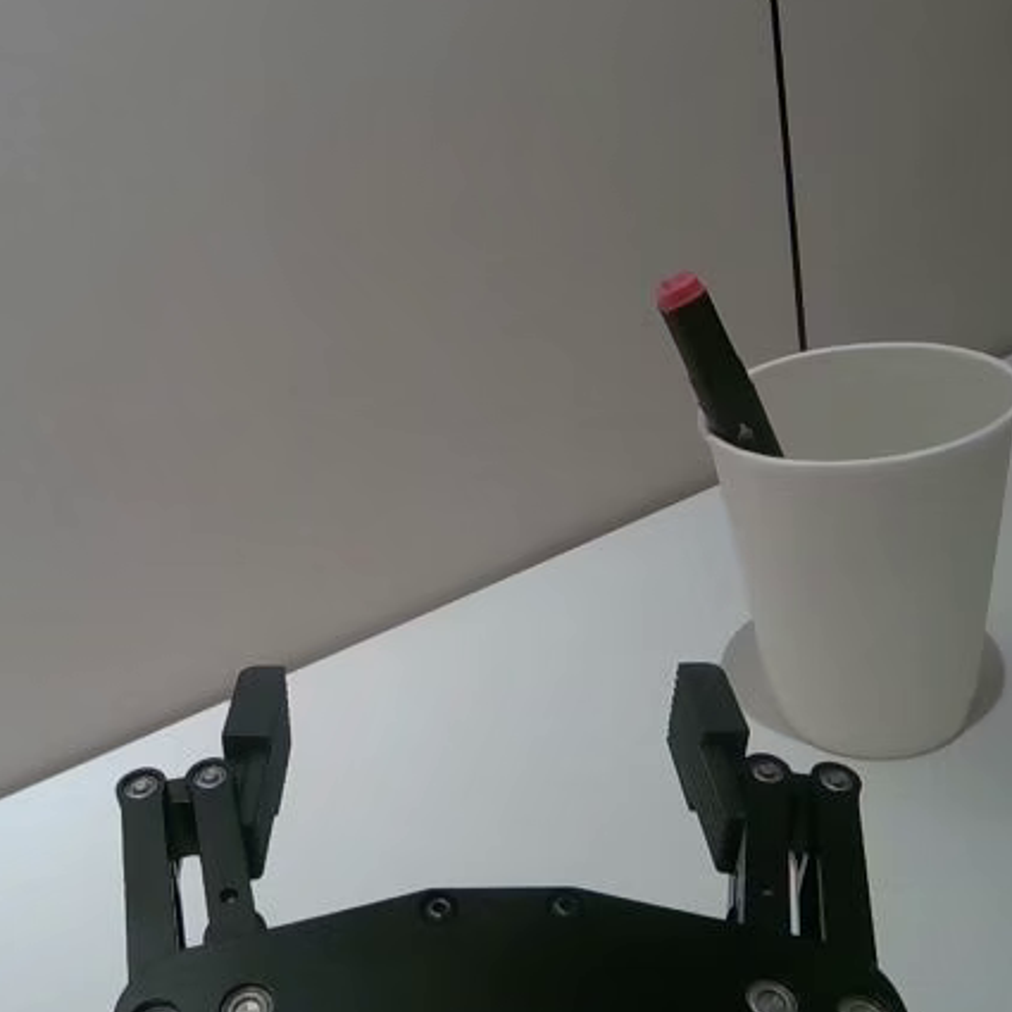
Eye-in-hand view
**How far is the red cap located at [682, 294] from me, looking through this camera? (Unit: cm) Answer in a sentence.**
That's 25.4 centimeters.

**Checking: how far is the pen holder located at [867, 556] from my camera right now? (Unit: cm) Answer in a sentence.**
The depth is 25.2 centimeters.

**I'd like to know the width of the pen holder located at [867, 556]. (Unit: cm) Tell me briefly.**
7.3 centimeters or so.

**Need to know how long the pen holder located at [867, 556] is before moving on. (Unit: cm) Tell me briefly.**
Approximately 13.2 centimeters.

